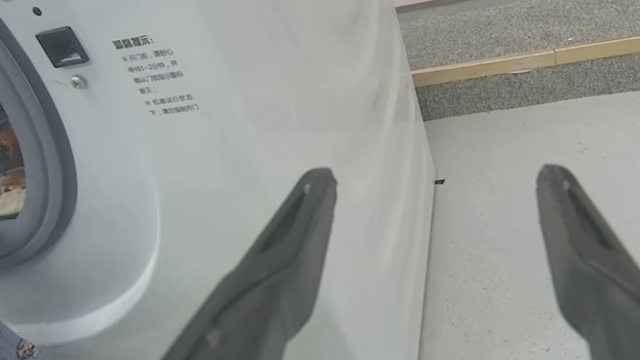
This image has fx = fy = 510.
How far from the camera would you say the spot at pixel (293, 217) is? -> approximately 9.9 cm
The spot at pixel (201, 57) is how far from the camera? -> approximately 28.0 cm
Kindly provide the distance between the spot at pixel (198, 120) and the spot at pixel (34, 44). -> approximately 10.8 cm
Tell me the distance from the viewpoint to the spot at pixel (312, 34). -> approximately 39.4 cm
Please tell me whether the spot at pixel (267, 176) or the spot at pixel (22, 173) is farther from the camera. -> the spot at pixel (22, 173)
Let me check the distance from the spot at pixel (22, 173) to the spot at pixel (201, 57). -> approximately 33.6 cm
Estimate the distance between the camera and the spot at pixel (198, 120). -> approximately 30.7 cm
